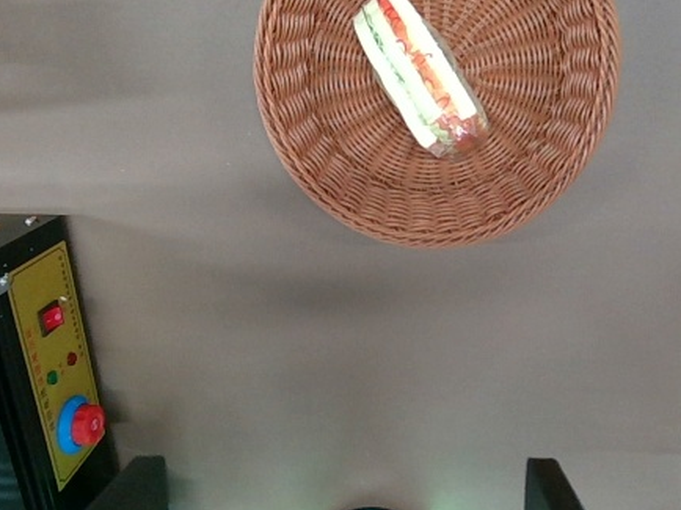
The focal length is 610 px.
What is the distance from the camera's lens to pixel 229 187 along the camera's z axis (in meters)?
0.60

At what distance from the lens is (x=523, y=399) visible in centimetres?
64.4

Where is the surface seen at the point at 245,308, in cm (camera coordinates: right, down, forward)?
(-9.8, 5.6, 64.7)

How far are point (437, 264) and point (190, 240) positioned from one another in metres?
0.25

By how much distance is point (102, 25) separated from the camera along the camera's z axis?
566mm

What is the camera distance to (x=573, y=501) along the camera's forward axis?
0.395 feet

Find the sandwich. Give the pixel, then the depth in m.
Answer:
(419, 71), 0.450 m

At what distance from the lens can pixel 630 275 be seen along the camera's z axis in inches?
22.85

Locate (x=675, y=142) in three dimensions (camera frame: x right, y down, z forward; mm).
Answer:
(306, -104, 533)

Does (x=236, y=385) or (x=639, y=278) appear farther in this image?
(x=236, y=385)

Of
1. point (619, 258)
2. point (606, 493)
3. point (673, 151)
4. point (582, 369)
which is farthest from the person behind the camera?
point (606, 493)

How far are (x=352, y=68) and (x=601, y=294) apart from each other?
1.076 feet

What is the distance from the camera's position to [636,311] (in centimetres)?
59.2

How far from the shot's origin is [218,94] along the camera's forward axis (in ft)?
1.88

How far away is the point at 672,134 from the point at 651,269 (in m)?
0.13

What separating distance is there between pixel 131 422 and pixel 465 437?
0.38 m

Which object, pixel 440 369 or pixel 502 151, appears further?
pixel 440 369

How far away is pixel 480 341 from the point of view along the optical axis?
626 mm

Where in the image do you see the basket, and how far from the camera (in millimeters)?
[534,156], 536 millimeters
